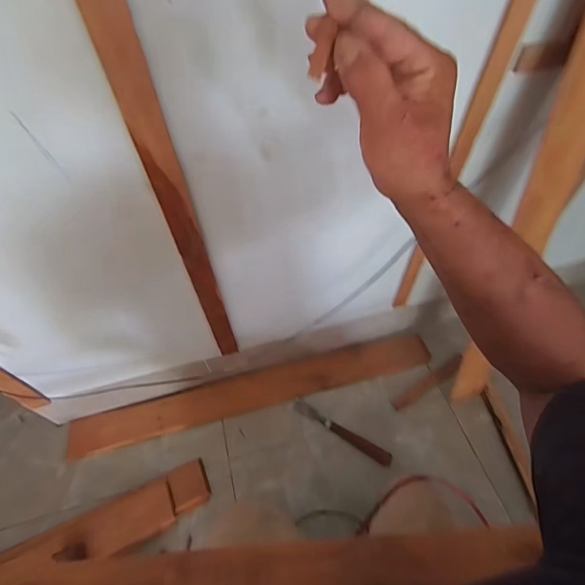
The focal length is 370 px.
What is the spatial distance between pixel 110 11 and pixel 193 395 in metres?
0.875

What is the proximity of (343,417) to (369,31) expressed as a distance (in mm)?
921

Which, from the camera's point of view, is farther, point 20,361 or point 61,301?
point 20,361

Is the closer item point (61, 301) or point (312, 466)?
point (61, 301)

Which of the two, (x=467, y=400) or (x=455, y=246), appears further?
(x=467, y=400)

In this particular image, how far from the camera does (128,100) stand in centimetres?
42.6

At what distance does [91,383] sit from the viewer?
2.908 feet

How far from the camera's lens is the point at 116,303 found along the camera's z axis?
0.699 meters

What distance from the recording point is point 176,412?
3.281 ft

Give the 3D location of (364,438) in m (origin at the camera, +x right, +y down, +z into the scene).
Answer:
(0.184, 0.373, 0.959)

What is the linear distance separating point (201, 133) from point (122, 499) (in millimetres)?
817

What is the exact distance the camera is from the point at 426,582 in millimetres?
556

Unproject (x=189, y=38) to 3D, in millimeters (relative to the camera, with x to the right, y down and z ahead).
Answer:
(-111, -275, 405)

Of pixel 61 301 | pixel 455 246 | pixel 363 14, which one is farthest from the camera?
pixel 61 301

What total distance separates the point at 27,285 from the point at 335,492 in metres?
0.766

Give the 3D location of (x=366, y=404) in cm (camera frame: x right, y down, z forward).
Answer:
(20.3, 30.4, 102.1)

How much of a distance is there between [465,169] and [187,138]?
462 millimetres

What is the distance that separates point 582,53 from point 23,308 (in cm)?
91.8

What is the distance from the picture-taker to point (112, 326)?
2.427 ft

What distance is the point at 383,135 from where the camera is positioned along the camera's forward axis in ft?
0.817

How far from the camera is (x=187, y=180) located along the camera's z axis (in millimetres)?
535

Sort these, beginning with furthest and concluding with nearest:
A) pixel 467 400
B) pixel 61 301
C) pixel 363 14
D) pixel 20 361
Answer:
pixel 467 400 → pixel 20 361 → pixel 61 301 → pixel 363 14

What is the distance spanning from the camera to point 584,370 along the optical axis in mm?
308
